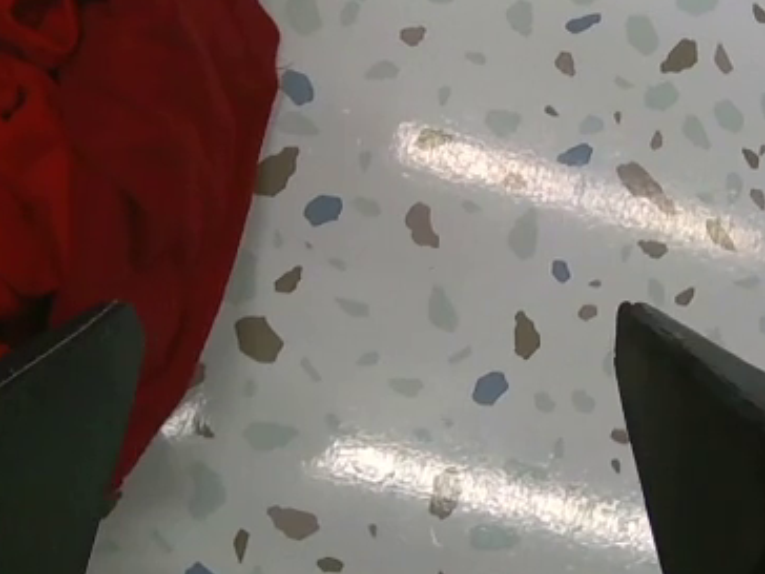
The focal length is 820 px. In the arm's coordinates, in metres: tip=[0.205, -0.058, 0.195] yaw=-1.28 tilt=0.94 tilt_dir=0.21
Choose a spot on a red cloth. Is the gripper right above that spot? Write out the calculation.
Red cloth: at (7, 43)
Spot straight below the gripper: (343, 293)
Error right in the picture ≈ -0.112 m
Error up in the picture ≈ 0.083 m
Picture right, in the arm's axes = (cos(yaw), sin(yaw)) = (cos(-1.28), sin(-1.28)) = (0.287, -0.958)
Picture up, in the arm's axes = (-sin(yaw), cos(yaw)) = (0.958, 0.287)
Move = error right × picture right + error up × picture up = -0.112 × (0.287, -0.958) + 0.083 × (0.958, 0.287) = (0.047, 0.131) m
Goal = tip + move = (0.205, -0.058) + (0.047, 0.131) = (0.252, 0.073) m
Distance to move = √(0.047² + 0.131²) = 0.139 m
Lined up (within 0.02 m)? 0.139 ≥ 0.02, so no
